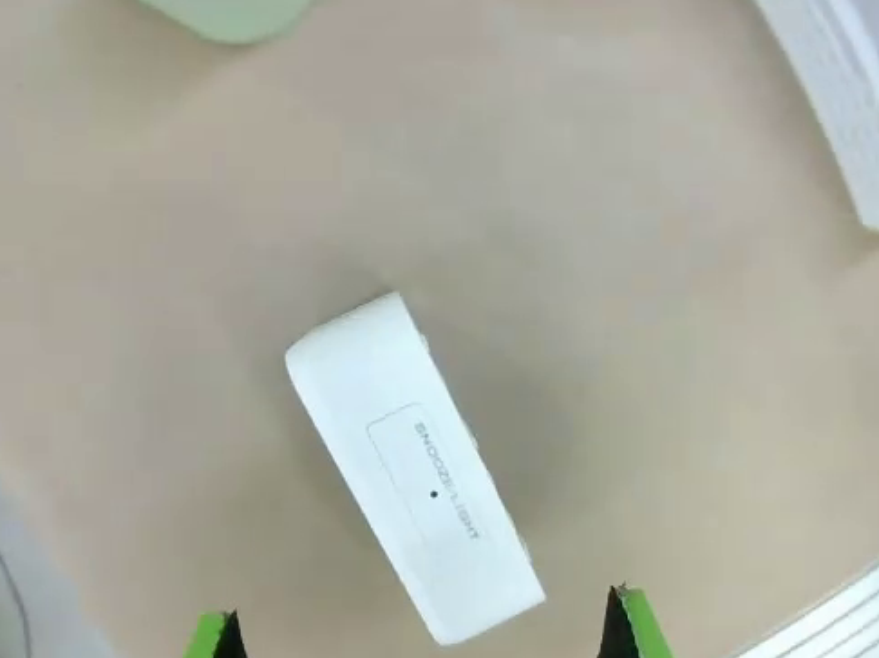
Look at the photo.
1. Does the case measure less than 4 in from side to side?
Yep
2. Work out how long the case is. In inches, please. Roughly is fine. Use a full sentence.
Judging from the image, the case is about 5 in long.
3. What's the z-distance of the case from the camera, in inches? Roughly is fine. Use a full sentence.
From the lens, the case is about 9 in away.
